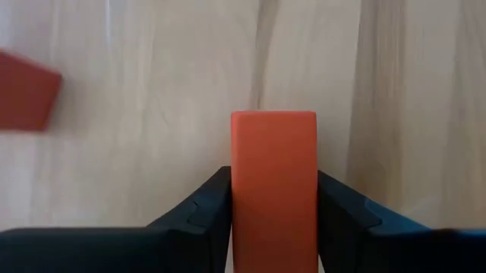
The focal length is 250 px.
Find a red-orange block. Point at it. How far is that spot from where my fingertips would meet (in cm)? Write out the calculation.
Where the fingertips would meet: pixel (267, 181), depth ≈ 11.0 cm
Red-orange block: pixel (273, 186), depth ≈ 8.0 cm
Forward = object depth − fingertip depth = 8.0 − 11.0 = -3.0 cm
Right of the fingertips ≈ -0.1 cm
Down from the fingertips ≈ -0.4 cm
Total distance = √(forward² + right² + down²) = √((-3.0)² + (-0.1)² + (-0.4)²) = 3.0 cm
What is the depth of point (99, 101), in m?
0.11
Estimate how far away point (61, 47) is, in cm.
10.7
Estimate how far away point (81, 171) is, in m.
0.11
